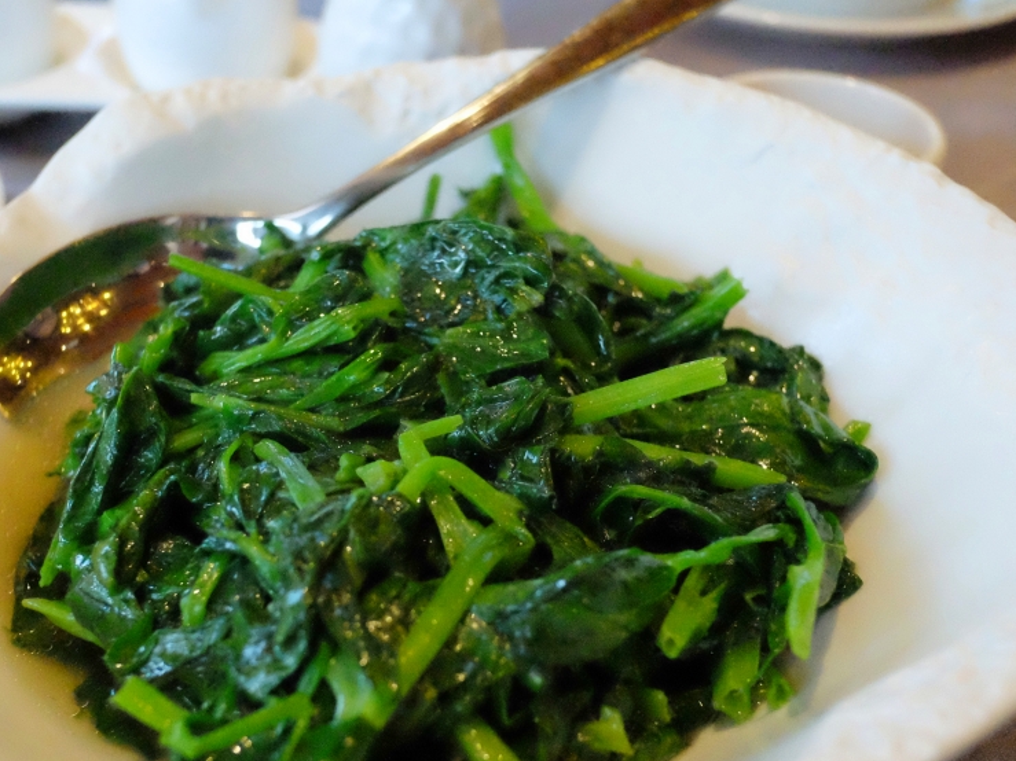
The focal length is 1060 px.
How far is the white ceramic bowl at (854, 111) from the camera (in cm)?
39.8
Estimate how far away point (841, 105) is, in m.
0.39
